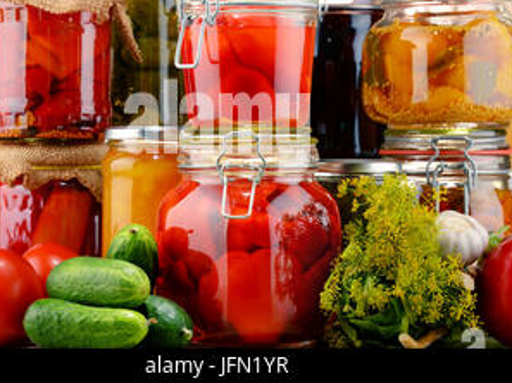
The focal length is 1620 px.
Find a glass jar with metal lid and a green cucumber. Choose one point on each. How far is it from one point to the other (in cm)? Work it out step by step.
Glass jar with metal lid: at (249, 238), depth ≈ 127.7 cm
Green cucumber: at (83, 325), depth ≈ 122.8 cm
Gap across the image ≈ 14.1 cm
Depth gap = 127.7 − 122.8 = 4.9 cm
Straight-line distance = √(gap across the image² + depth gap²) = √(14.1² + 4.9²) = 14.9 cm
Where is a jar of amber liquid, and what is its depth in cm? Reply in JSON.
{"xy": [447, 49], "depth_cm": 142.5}
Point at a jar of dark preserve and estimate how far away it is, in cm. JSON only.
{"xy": [345, 64], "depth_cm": 153.7}
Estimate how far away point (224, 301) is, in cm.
127.7
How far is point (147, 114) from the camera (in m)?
1.51
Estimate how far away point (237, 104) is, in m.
1.32
